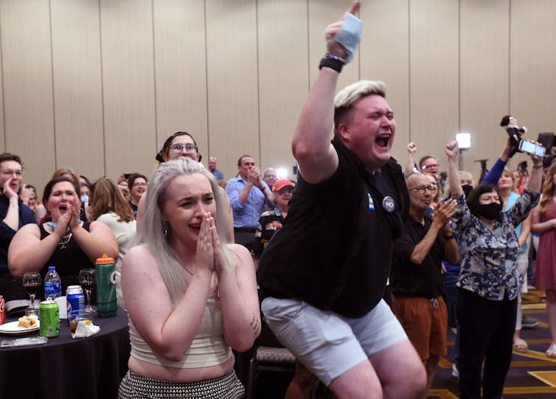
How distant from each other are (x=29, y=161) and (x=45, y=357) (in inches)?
307

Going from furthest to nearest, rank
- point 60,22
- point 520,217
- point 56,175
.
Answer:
point 60,22 → point 56,175 → point 520,217

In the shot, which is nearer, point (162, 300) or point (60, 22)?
point (162, 300)

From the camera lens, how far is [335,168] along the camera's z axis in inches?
55.8

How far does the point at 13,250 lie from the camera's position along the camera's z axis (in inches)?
100

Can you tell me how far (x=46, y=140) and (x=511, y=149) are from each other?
311 inches

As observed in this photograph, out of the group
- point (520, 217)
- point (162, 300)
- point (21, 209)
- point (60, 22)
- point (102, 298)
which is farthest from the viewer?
point (60, 22)

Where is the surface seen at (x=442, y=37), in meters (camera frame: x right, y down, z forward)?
(3.04, -2.97, 9.23)

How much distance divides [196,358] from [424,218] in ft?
6.07

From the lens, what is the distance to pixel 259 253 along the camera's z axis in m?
3.46

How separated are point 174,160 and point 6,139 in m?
8.37

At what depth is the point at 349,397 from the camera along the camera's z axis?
1477mm

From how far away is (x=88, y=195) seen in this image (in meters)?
6.32

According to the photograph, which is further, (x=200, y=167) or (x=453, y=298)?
(x=453, y=298)

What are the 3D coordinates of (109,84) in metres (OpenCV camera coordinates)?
(-3.01, -2.05, 8.95)

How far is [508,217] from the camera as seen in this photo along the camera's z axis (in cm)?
289

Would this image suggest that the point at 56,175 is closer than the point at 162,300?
No

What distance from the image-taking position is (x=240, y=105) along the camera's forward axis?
30.2 ft

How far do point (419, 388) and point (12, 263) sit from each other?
201 centimetres

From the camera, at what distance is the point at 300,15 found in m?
9.27

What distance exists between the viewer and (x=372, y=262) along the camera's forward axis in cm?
157

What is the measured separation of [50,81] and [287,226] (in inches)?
337

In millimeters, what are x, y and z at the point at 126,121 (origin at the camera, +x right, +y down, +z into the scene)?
(-2727, -1407, 9023)
